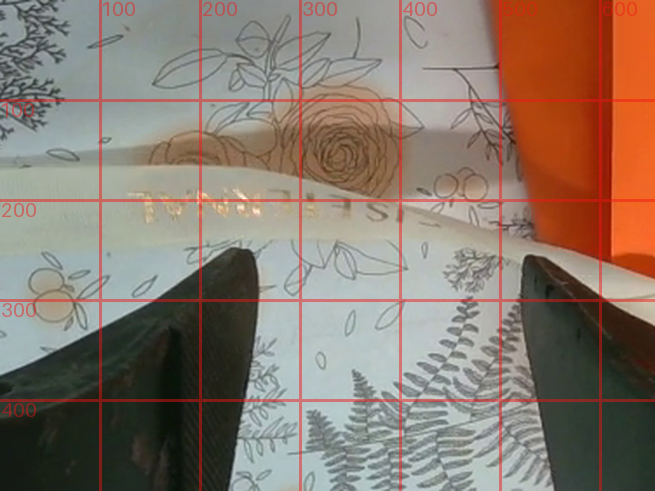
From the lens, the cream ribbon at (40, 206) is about 18.9 centimeters away.
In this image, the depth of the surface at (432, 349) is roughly 23.6 centimeters.
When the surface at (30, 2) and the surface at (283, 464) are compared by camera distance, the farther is the surface at (283, 464).
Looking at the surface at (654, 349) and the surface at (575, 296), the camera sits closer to the surface at (654, 349).
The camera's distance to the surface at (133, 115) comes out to 18.7 centimeters.
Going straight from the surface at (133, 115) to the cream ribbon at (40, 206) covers 3.4 centimeters.
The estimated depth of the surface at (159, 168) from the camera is 19.3 centimeters.
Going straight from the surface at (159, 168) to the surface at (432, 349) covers 10.9 centimeters.
